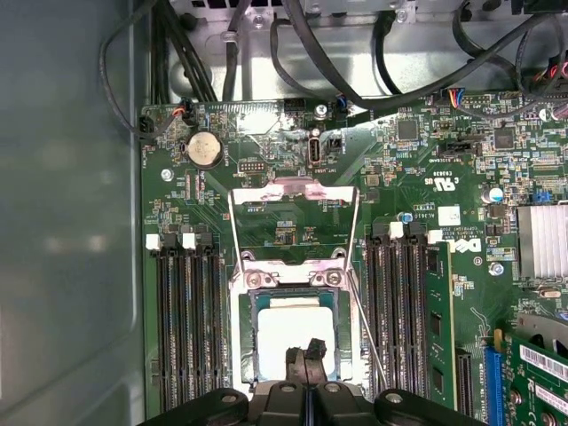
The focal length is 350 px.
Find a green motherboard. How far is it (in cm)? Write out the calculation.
Position in the image: (403, 199)
Edges: (144, 260), (520, 260)
Apparent size = 520 - 144 = 376 px
True size ≈ 22.7 cm
Depth = focal length × true size / apparent size = 350 × 22.7 / 376 = 21.1 cm
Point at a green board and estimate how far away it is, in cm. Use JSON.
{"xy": [387, 155], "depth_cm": 21.4}
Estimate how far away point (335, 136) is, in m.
0.21
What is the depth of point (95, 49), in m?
0.17
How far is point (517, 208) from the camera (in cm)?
20.9
